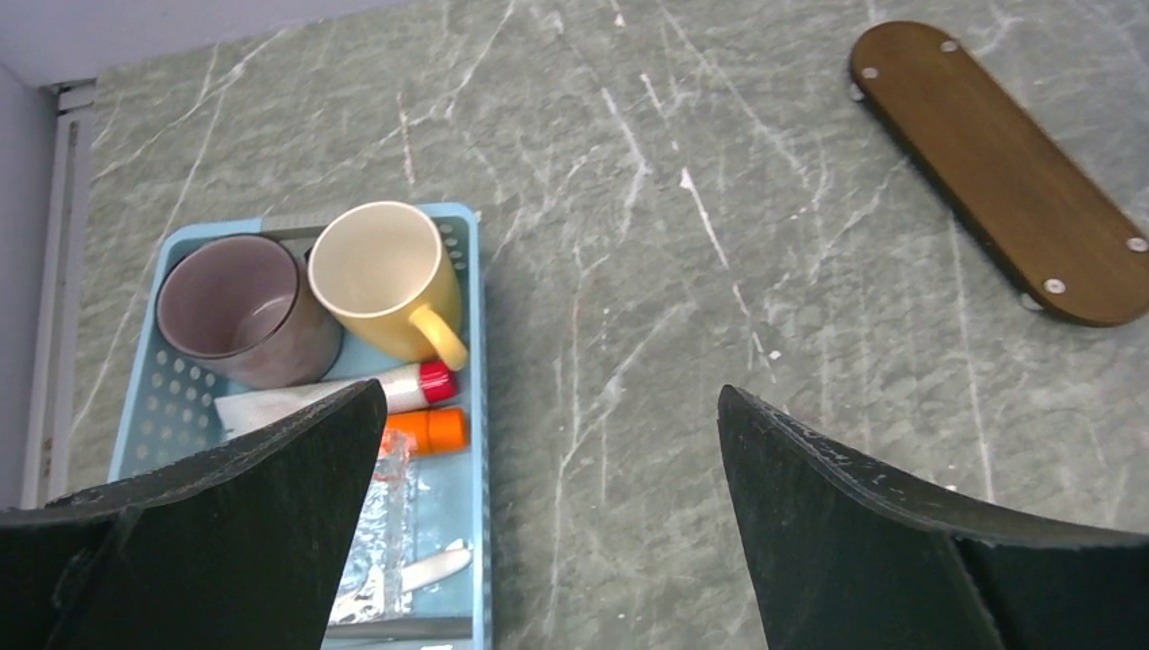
Tell me how wide the yellow ceramic mug is. Use cm.

8.1 cm

What depth would a depth sensor at the camera report for the yellow ceramic mug? Use cm.

36.7 cm

How far are the yellow ceramic mug at pixel [385, 283] and the light-blue perforated plastic basket at pixel [170, 420] from each other? Use cm.

16.4 cm

